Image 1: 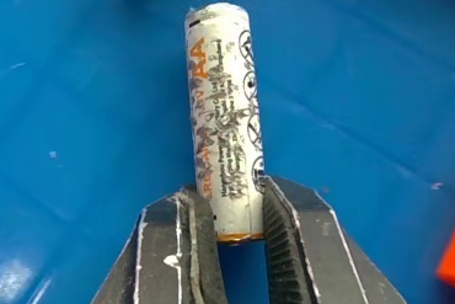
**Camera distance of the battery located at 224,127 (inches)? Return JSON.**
{"estimate_in": 3.8}

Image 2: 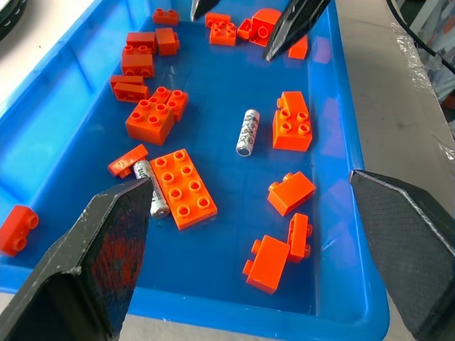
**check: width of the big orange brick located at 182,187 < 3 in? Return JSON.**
{"estimate": true}

